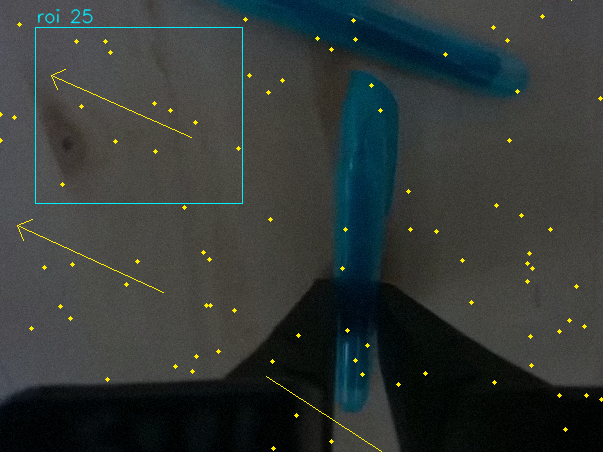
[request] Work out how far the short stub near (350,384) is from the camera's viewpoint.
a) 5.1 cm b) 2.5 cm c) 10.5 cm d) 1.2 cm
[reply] c
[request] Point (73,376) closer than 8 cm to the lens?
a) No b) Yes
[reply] a
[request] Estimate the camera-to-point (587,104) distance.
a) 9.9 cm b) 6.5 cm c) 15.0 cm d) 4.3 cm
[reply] a
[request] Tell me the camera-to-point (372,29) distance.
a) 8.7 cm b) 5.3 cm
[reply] a
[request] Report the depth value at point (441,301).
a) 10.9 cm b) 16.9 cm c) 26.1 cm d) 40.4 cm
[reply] a
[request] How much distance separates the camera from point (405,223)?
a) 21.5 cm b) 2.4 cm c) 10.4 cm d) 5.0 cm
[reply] c
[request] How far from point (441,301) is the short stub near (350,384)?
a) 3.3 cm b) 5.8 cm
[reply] a
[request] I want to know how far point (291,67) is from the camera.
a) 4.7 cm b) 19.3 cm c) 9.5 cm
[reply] c
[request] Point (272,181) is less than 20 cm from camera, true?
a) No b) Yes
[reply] b
